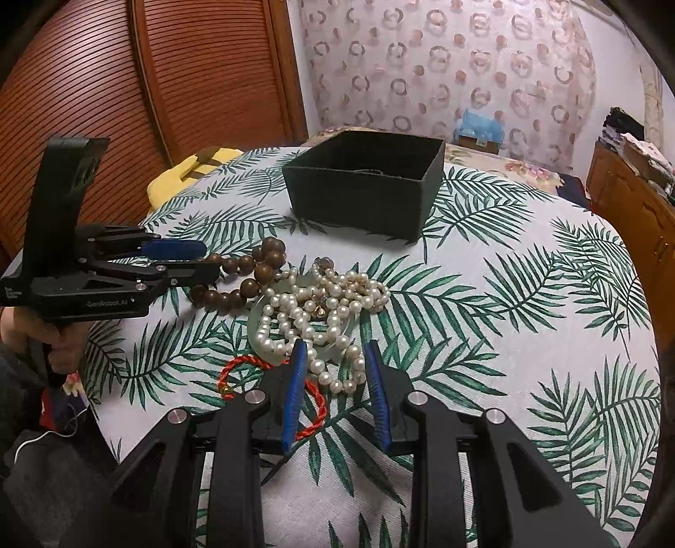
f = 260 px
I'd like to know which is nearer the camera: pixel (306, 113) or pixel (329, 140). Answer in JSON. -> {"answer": "pixel (329, 140)"}
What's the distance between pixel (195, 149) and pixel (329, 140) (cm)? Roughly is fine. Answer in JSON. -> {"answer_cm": 85}
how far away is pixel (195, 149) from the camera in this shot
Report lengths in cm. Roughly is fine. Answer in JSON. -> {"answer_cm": 81}
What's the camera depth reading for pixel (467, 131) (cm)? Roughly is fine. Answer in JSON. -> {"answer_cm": 149}
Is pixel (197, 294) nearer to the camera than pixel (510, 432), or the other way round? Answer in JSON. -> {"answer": "pixel (510, 432)"}
